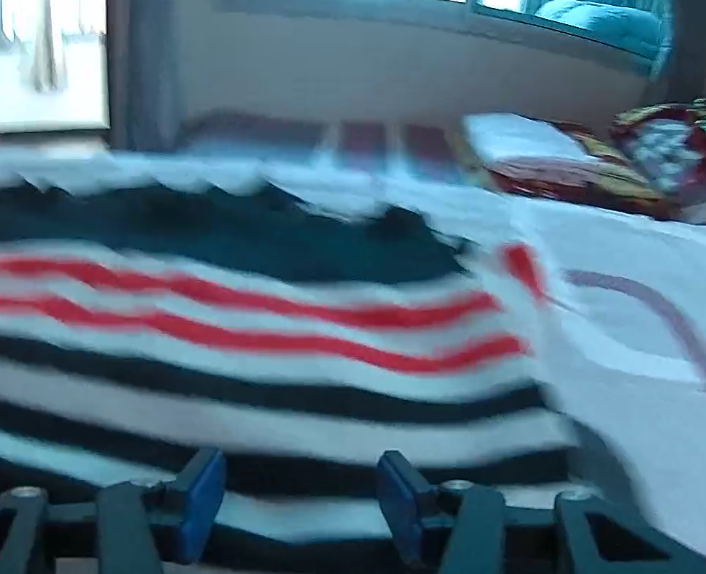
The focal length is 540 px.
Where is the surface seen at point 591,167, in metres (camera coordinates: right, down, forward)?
(0.591, -0.302, 1.229)

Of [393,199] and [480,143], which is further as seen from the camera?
[480,143]

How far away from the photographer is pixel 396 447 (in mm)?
196

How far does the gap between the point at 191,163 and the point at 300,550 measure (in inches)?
15.05

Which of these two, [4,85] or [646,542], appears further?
[4,85]

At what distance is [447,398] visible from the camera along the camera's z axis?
8.69 inches

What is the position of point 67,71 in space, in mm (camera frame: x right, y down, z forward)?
(-1909, -1531, 3138)

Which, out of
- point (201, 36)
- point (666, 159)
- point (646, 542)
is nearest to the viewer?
point (646, 542)

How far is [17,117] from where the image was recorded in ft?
9.644

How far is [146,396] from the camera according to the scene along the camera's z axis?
0.197 meters

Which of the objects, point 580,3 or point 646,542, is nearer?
point 646,542

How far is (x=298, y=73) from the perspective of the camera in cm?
179.5

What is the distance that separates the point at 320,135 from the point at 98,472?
160.6 cm

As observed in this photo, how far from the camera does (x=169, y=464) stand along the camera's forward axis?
175 mm

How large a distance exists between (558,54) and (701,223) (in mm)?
881

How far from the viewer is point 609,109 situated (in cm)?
179.7

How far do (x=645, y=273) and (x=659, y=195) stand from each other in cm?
105.0

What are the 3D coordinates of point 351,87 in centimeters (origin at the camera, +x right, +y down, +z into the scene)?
(0.3, -70.1, 182.0)

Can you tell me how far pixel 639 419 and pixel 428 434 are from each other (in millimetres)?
116

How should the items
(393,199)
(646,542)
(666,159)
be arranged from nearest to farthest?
(646,542)
(393,199)
(666,159)

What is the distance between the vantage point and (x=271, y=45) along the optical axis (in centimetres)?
175.2

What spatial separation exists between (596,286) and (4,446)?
0.355 m

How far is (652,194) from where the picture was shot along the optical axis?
122.5 cm
